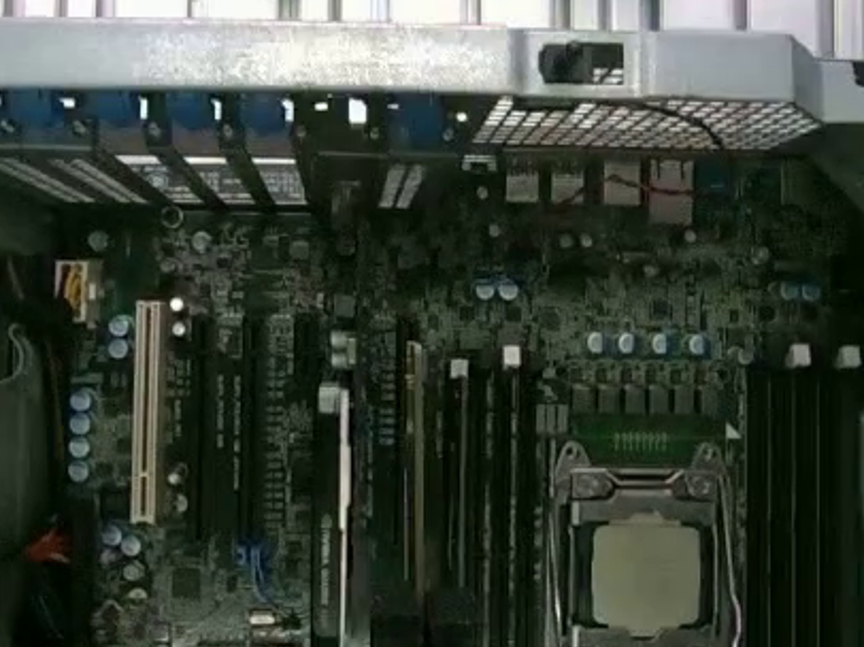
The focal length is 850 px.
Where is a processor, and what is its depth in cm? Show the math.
Position in the image: (648, 573)
Opposite edges: (645, 513), (645, 635)
Span in pixels = 635 − 513 = 122 px
Real span ≈ 4.8 cm
Depth = focal length × real span / span in pixels = 850 × 4.8 / 122 = 33.4 cm
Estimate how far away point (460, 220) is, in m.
0.34
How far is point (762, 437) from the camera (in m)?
0.34
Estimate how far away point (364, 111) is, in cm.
23.5
